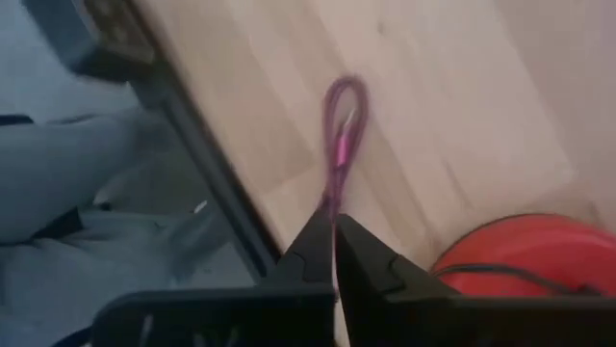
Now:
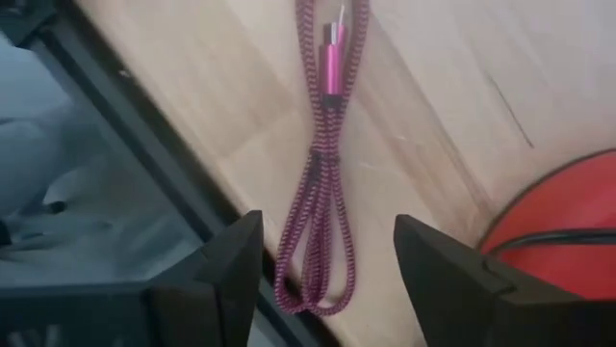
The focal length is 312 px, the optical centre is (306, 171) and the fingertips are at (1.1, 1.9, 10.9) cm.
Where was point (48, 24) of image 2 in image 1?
[167, 98]
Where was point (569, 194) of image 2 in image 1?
[487, 240]
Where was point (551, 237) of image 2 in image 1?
[475, 267]
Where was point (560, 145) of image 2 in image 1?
[488, 207]
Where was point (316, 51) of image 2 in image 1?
[333, 136]
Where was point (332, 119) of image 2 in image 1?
[339, 177]
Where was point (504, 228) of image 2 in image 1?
[447, 257]
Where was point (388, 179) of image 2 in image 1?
[373, 218]
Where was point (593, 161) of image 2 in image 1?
[506, 221]
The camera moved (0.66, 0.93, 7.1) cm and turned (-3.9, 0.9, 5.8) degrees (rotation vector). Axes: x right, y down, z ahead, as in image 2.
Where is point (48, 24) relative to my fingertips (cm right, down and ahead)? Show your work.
Match in image 1: (167, 98)
Lens distortion: small
Without the rotation = (167, 98) rotated by (3.9, -0.9, -5.8) degrees = (151, 90)
Parallax in x = 151 - 48 = 103 px
Pixels from centre = 151 - 306 = -155 px
Depth = (focal length * move right - pixels from centre * move ahead) / parallax = (312 * 0.66 - (-155) * 7.1) / 103 = (205.92 - (-1100.5)) / 103 = 1306.42 / 103 = 12.7 cm
Right of the camera: about -10.6 cm
Down from the camera: about -6.1 cm
From the fingertips = (right, down, depth) - fingertips = (-10.6, -6.1, 12.7) - (1.1, 1.9, 10.9) = (-11.7, -8.0, 1.8) cm
Between the fingers? no
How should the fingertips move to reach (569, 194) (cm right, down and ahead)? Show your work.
Match in image 1: (487, 240)
Lens distortion: small
Without the rotation = (487, 240) rotated by (3.9, -0.9, -5.8) degrees = (483, 200)
Parallax in x = 483 - 569 = -86 px
Pixels from centre = 483 - 306 = 177 px
Depth = (focal length * move right - pixels from centre * move ahead) / parallax = (312 * 0.66 - 177 * 7.1) / (-86) = (205.92 - 1256.7) / (-86) = -1050.78 / (-86) = 12.2 cm
Right of the camera = (x - centre x) * depth / focal length = (569 - 306) * 12.2 / 312 = 10.3 cm
Down from the camera = (y - centre y) * depth / focal length = (194 - 171) * 12.2 / 312 = 0.9 cm
From the fingertips = (right, down, depth) - fingertips = (10.3, 0.9, 12.2) - (1.1, 1.9, 10.9) = (9.2, -1.0, 1.3) cm
Between the fingers? no
